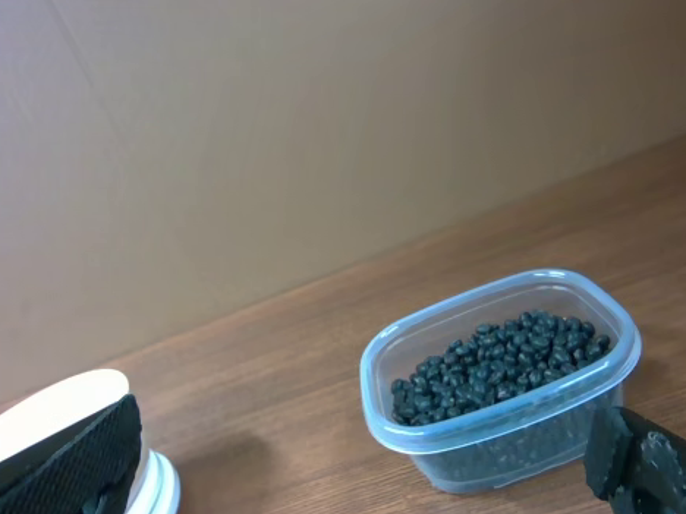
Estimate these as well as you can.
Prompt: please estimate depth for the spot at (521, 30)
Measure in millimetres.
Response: 530 mm

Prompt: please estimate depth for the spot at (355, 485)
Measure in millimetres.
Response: 326 mm

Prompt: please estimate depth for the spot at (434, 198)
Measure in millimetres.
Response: 611 mm

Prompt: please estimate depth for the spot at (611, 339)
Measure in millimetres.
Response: 265 mm

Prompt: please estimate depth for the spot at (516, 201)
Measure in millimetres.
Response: 615 mm

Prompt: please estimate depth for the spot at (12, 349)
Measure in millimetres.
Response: 680 mm

